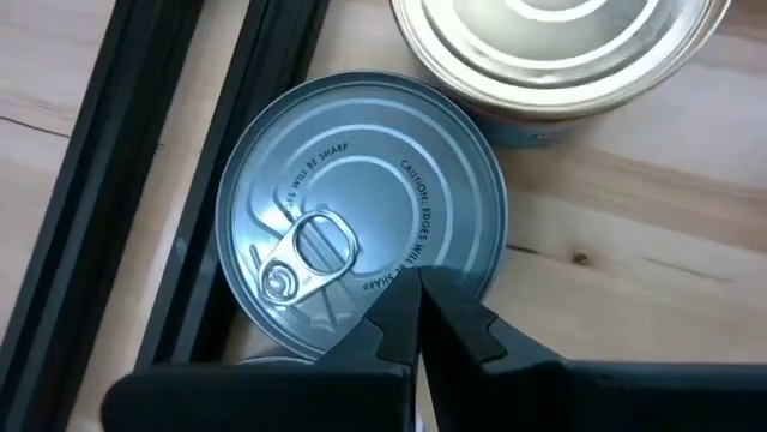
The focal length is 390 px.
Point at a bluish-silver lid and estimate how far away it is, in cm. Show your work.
Location: (363, 191)
Edges: (220, 253), (491, 153)
Span in the image = sqrt((491 - 220)**2 + (253 - 153)**2) = 289 px
Physical span ~ 8.6 cm
Depth = focal length * physical span / span in the image = 390 * 8.6 / 289 = 11.6 cm
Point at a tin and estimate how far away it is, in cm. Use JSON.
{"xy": [544, 60], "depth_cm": 9.8}
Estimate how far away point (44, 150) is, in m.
0.167
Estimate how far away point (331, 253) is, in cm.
11.2
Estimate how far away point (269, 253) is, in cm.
11.5
